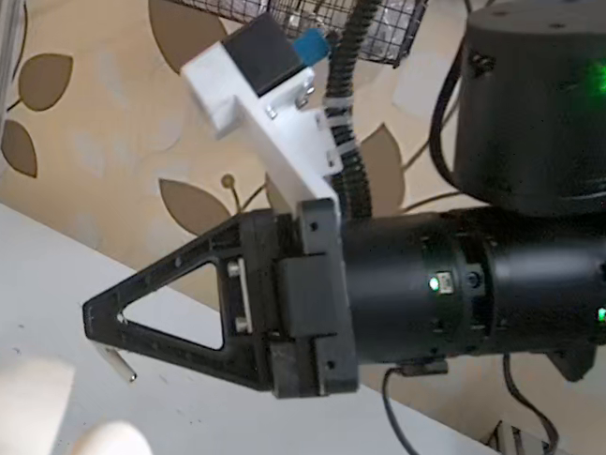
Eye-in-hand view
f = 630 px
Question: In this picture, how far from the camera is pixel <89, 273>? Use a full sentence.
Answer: The camera sees pixel <89, 273> at a depth of 70.7 centimeters.

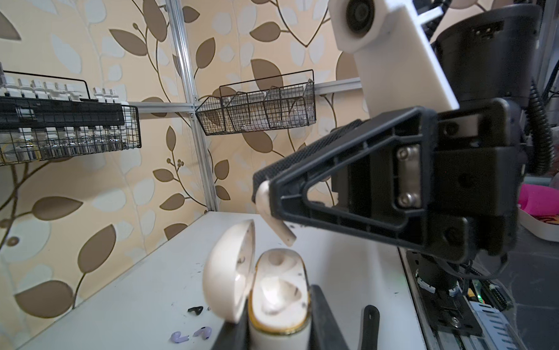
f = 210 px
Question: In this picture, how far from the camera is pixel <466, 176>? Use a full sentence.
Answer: The camera sees pixel <466, 176> at a depth of 9.2 centimeters.

